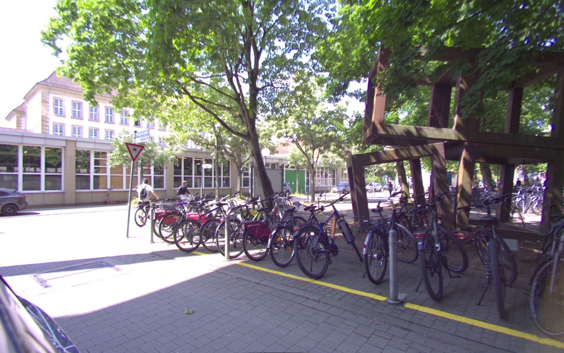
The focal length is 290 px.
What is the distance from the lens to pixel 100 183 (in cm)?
2286

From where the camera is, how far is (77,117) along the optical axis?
55.2m

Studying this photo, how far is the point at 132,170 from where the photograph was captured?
24.7 m

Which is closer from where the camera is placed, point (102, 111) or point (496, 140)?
point (496, 140)

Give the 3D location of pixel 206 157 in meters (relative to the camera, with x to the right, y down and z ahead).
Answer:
(-7.19, -1.73, 29.55)

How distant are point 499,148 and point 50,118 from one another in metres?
64.7

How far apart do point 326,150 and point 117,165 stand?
52.2 feet

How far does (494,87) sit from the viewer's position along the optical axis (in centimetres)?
399

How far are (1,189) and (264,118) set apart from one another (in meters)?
18.7

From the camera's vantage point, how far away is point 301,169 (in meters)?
35.9

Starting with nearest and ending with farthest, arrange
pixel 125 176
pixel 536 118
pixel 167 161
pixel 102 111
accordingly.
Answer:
pixel 167 161, pixel 125 176, pixel 536 118, pixel 102 111

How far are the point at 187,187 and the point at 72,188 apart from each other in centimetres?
1056

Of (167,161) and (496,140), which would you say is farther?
(167,161)

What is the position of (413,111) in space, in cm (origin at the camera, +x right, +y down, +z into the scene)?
(684, -316, 1479)

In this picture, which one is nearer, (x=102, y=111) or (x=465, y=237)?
(x=465, y=237)

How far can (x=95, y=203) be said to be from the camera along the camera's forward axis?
22.4m

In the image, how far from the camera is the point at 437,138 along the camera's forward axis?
7.06 m

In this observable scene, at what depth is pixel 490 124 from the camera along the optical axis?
890 inches

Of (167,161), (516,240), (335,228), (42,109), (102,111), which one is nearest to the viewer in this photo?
(516,240)

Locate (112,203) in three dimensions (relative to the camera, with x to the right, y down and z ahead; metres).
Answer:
(-13.11, 2.13, 23.25)

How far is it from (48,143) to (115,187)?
542 cm

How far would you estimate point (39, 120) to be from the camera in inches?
2017

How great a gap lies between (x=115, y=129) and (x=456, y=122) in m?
65.4
